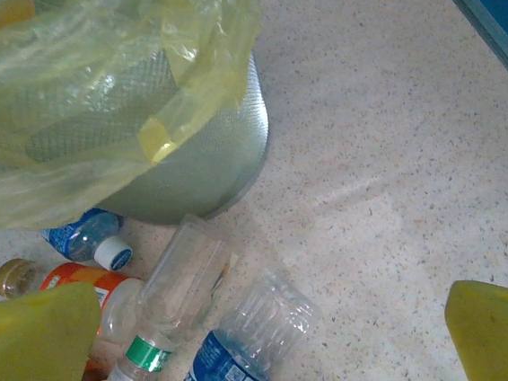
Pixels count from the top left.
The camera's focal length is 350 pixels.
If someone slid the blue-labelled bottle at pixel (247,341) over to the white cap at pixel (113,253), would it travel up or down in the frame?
up

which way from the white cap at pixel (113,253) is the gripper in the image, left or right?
right

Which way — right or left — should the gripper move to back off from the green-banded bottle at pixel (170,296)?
right

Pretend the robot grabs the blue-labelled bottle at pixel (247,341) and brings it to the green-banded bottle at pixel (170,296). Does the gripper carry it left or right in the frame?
left

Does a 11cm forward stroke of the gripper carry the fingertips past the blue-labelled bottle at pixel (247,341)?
no

